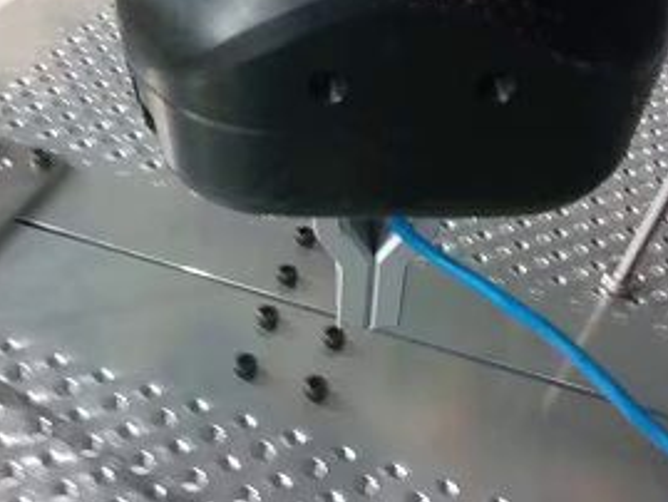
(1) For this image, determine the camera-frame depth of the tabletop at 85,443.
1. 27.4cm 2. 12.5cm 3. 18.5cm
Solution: 1
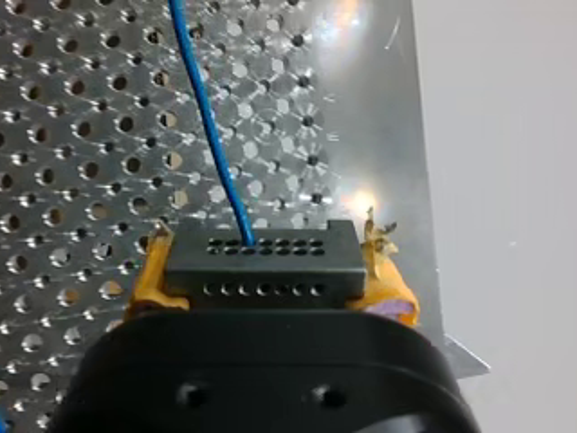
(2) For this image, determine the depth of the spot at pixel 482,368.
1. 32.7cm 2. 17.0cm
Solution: 1
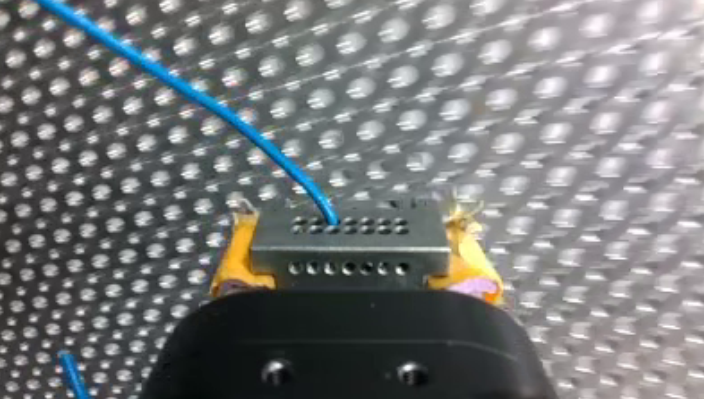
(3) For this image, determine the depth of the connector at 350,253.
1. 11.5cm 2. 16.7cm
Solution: 1
